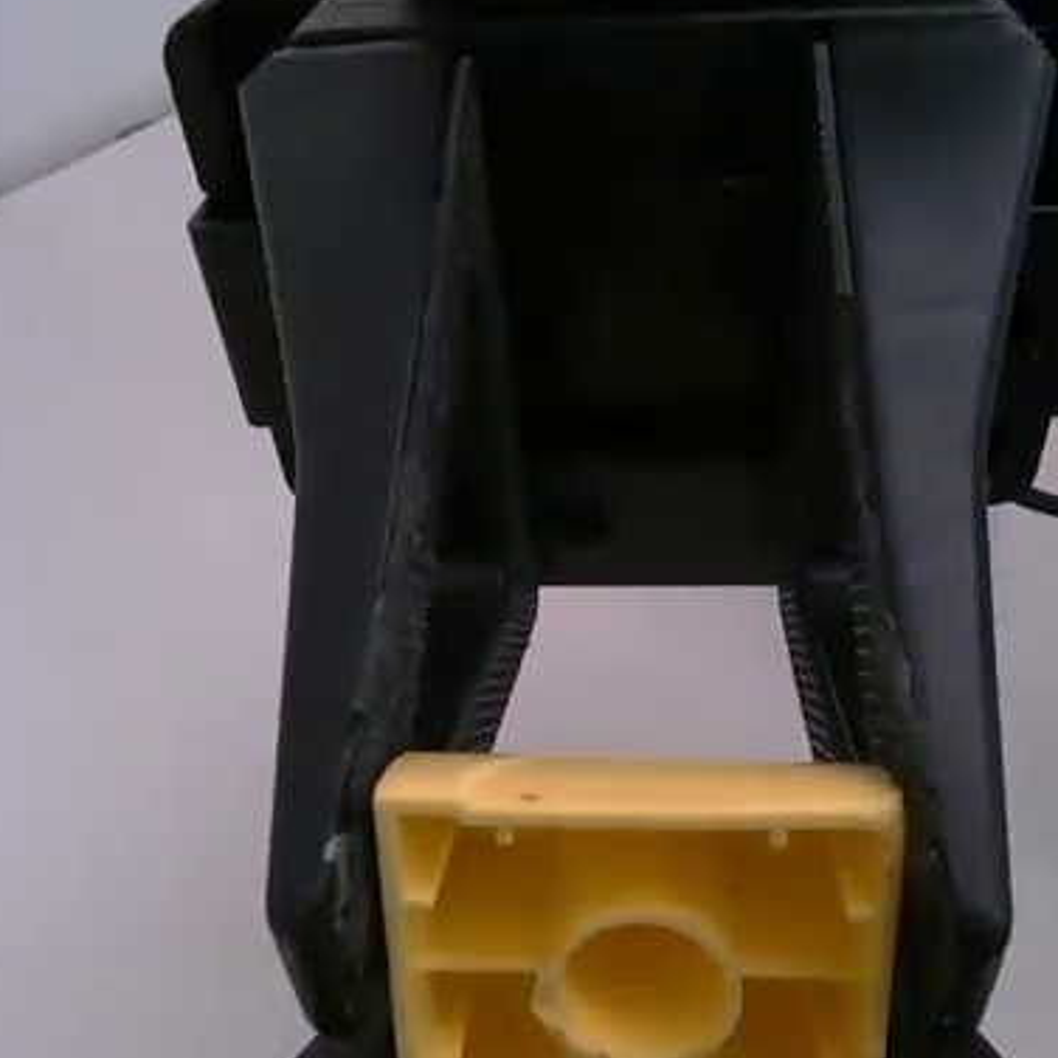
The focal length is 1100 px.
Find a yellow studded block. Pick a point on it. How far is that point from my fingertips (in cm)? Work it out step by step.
Where the fingertips would meet: at (640, 994), depth ≈ 9.5 cm
Yellow studded block: at (645, 949), depth ≈ 7.3 cm
Ahead = object depth - fingertip depth = 7.3 - 9.5 = -2.2 cm
Right of the fingertips ≈ 0.0 cm
Down from the fingertips ≈ -1.1 cm
Total distance = √(ahead² + right² + down²) = √((-2.2)² + 0.0² + (-1.1)²) = 2.5 cm
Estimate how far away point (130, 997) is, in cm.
29.8
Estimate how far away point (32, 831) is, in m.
0.325
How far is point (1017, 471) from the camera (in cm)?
14.7
